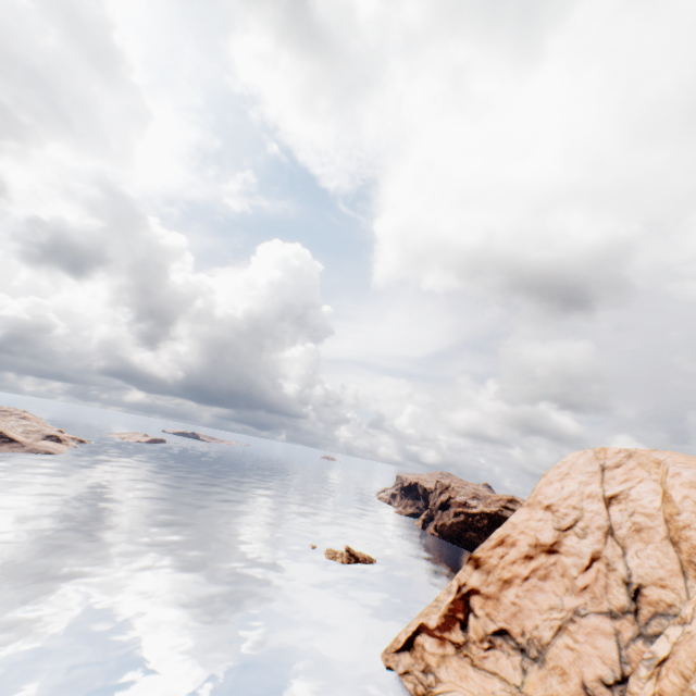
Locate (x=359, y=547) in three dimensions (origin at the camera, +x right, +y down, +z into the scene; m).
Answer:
(2.52, 44.05, 76.81)

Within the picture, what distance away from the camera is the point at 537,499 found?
4522cm

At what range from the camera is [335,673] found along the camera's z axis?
34.8 meters

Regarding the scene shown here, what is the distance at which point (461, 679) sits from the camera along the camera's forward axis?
34688 mm

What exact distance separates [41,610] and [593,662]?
5232 centimetres

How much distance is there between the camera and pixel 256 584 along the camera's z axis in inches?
1983

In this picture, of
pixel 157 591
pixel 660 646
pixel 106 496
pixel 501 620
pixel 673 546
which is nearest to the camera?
pixel 660 646

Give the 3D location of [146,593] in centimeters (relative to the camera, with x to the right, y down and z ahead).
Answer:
(-2469, 3002, 4259)

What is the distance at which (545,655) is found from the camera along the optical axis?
107ft

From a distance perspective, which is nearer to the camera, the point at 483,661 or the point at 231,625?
the point at 483,661

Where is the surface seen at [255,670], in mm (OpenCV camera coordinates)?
(-8834, 30634, 33062)

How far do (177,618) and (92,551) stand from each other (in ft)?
71.0

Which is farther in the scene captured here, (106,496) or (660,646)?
(106,496)

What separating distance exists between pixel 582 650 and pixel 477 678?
1109cm

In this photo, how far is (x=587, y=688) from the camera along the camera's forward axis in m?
28.0

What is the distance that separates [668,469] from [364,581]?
1869 inches

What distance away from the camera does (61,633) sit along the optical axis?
1300 inches

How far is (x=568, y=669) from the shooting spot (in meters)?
30.2

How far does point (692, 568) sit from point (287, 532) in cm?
6924

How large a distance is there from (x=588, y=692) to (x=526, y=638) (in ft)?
26.3

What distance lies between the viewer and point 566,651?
31250 millimetres

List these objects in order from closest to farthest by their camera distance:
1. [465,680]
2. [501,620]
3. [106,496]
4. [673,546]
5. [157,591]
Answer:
[673,546]
[465,680]
[501,620]
[157,591]
[106,496]

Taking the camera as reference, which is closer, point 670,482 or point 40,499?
point 670,482
